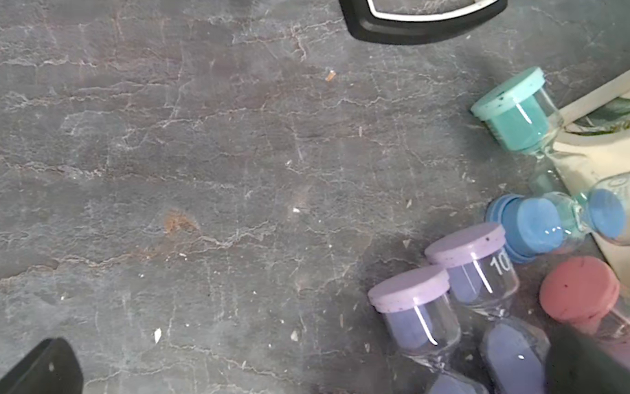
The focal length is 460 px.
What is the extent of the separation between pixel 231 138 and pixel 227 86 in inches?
1.35

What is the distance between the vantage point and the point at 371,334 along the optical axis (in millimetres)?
339

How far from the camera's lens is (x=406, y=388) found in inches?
13.61

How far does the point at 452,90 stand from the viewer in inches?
15.73

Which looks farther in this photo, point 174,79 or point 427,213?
point 427,213

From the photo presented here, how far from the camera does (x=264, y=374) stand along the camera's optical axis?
28.4 centimetres

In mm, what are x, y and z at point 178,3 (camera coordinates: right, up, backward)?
(-94, 126, -305)

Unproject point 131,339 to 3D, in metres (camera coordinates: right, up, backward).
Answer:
(-0.100, -0.074, -0.238)

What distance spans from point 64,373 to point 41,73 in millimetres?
225

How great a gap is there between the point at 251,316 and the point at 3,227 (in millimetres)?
155

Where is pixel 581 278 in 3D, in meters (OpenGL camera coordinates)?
(0.159, -0.048, -0.354)

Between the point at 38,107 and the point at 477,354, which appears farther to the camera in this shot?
the point at 477,354

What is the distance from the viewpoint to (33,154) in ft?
0.755

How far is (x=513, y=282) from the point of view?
34.0cm

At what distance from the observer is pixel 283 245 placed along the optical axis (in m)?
0.317

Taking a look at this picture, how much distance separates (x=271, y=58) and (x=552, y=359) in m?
0.273

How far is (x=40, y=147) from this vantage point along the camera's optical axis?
234mm

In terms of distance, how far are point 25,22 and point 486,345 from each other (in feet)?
1.128

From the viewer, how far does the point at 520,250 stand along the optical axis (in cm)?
34.8

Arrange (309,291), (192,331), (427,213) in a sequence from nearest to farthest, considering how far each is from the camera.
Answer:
(192,331) → (309,291) → (427,213)

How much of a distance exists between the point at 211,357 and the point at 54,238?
4.41 inches

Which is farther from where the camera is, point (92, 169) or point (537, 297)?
point (537, 297)

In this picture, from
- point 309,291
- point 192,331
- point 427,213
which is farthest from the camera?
point 427,213
